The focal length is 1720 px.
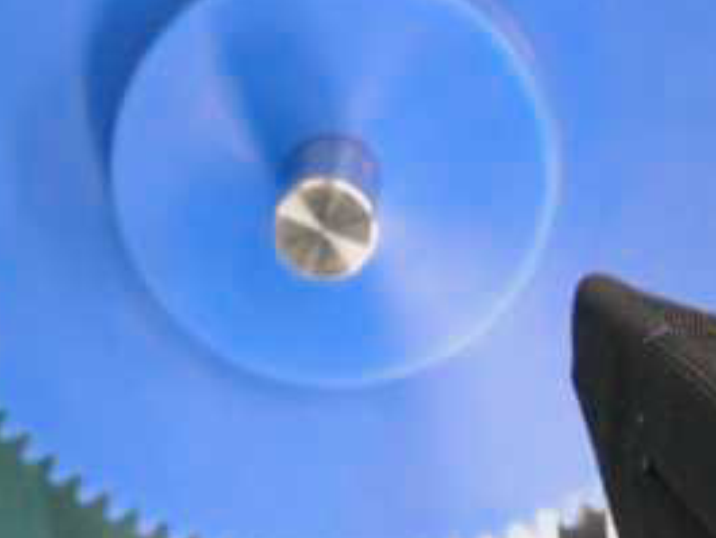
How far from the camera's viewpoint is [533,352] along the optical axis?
0.748 feet

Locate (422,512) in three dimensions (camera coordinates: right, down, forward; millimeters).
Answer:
(9, 33, 238)

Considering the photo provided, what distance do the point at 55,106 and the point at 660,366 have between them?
0.363 feet

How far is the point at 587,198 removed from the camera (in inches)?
8.67

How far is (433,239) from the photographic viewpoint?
213mm

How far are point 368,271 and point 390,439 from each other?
30 mm

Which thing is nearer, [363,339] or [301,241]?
[301,241]

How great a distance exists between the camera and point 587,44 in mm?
213

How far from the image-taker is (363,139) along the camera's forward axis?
20.9 cm

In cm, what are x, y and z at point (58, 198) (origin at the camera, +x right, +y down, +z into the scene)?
(-3.9, -0.9, 22.3)

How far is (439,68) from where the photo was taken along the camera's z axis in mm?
206

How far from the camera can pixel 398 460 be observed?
235 mm

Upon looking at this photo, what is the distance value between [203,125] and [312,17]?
0.019 m

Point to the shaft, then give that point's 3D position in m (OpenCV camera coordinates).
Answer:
(328,223), at (-0.003, -0.005, 0.194)

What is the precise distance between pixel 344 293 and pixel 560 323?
1.19 inches

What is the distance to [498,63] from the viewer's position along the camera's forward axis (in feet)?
0.674

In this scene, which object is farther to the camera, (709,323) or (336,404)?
(336,404)

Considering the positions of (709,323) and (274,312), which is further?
(274,312)
